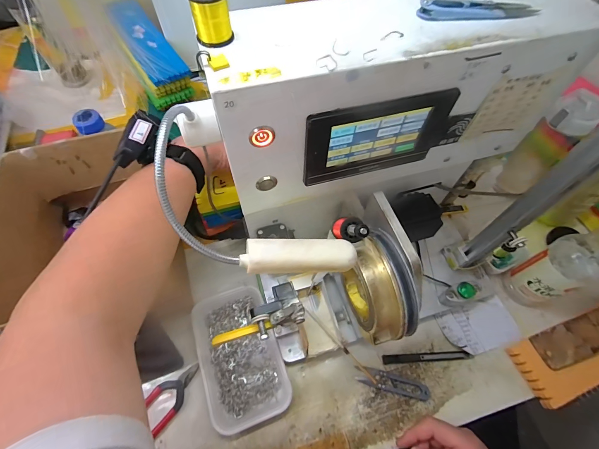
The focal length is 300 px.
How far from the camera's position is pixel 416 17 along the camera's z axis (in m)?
0.240

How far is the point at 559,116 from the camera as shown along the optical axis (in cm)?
40.9

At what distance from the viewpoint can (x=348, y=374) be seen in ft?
1.338

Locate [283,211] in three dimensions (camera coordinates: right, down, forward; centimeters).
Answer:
(-2.2, -1.9, 42.9)

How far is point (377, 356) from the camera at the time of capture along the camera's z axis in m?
0.421

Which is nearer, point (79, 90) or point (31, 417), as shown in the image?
point (31, 417)

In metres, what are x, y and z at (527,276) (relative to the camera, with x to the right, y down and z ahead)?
(0.322, 0.073, 0.420)

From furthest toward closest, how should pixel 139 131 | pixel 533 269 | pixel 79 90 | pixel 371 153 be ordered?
pixel 79 90
pixel 533 269
pixel 139 131
pixel 371 153

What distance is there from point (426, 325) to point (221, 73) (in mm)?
429

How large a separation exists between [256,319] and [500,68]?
12.79 inches

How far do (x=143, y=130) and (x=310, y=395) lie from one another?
0.388 meters

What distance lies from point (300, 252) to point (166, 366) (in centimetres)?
36.3

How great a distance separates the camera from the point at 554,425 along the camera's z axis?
30.09 inches

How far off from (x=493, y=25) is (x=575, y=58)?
0.310 ft

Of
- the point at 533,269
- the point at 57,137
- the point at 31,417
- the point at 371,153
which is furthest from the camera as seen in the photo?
the point at 57,137

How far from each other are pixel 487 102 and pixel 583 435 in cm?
91.1

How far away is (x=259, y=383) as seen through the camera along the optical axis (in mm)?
400

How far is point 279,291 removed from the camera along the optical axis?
34.9cm

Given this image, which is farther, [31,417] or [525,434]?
[525,434]

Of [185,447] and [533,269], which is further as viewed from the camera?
[533,269]

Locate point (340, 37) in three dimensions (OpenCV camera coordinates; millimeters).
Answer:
(31, -141, 223)

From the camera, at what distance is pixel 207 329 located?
429 millimetres

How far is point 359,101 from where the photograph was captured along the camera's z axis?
231mm
